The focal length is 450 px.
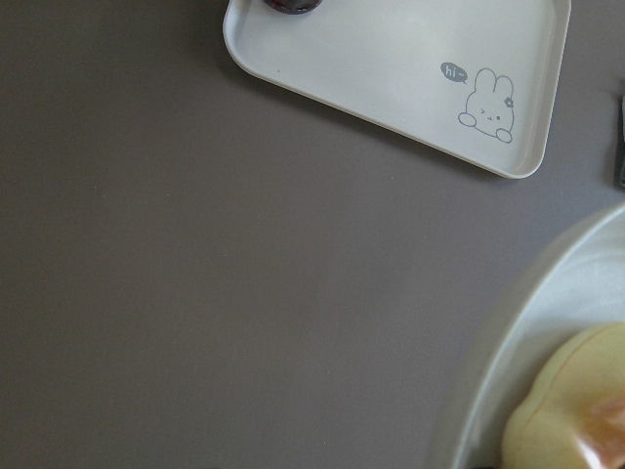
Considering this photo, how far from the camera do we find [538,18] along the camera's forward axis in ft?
1.470

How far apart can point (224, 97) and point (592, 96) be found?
0.374m

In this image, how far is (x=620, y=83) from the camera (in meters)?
0.477

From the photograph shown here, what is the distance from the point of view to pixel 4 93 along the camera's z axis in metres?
0.304

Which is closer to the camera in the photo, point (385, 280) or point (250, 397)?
point (250, 397)

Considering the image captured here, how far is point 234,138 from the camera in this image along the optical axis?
0.349 meters

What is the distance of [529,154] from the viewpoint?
42.8 centimetres

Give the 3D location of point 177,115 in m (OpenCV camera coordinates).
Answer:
(-0.101, -0.090, 0.337)

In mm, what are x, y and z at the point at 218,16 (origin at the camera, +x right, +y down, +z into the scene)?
(-73, -172, 352)

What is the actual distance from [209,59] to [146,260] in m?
0.160

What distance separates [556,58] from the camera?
0.445 m

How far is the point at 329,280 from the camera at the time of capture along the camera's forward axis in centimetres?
36.4

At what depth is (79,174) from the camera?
0.315m

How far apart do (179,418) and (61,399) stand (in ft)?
0.258

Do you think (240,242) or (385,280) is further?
(385,280)

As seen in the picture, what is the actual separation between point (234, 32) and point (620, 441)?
345mm

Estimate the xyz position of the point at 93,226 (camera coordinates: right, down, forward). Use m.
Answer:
(-0.152, -0.008, 0.315)

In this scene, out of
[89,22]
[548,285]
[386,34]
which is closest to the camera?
[548,285]

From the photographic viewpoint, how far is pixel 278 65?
363mm

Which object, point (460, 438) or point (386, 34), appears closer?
point (460, 438)

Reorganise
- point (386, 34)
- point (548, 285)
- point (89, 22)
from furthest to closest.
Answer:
point (386, 34), point (89, 22), point (548, 285)

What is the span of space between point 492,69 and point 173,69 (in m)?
0.288

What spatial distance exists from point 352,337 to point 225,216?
0.139 meters
